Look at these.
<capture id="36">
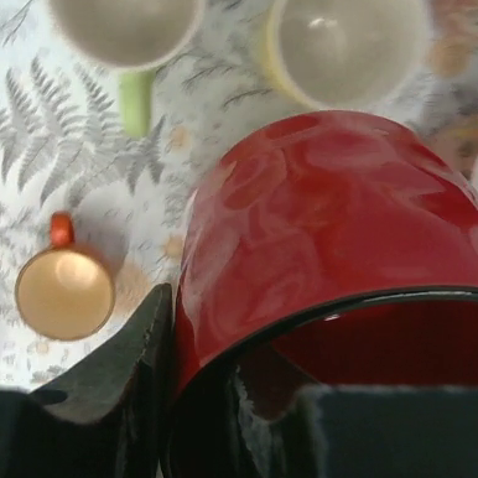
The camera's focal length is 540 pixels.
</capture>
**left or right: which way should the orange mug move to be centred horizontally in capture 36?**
Right.

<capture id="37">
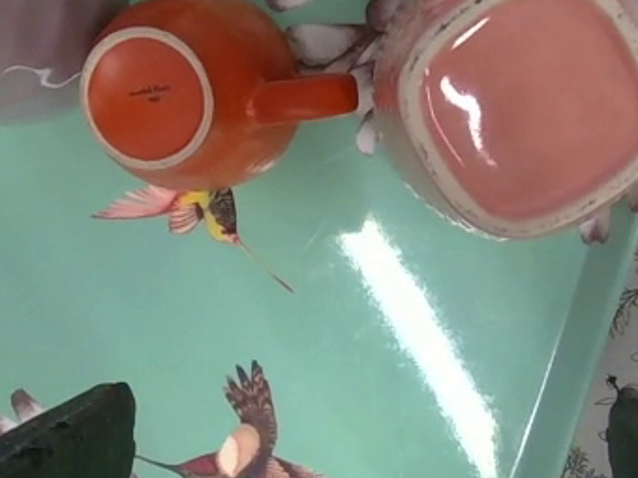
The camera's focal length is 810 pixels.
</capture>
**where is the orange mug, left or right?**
Left.

